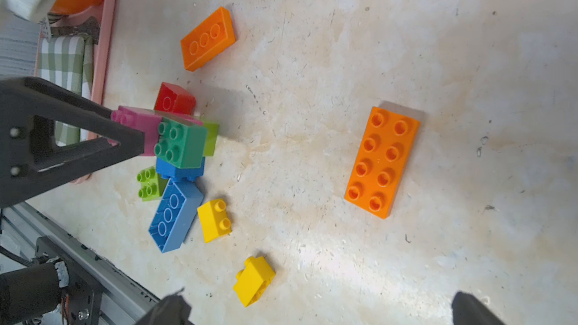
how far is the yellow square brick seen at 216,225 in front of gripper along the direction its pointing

5.3 inches.

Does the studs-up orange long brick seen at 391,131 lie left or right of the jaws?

Right.

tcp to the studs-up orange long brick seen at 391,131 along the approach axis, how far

4.2 inches.

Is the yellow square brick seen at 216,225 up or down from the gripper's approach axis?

Down.

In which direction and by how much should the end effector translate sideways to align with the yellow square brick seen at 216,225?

Left by 3.7 inches.

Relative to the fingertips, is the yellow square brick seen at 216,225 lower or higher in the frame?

Higher.

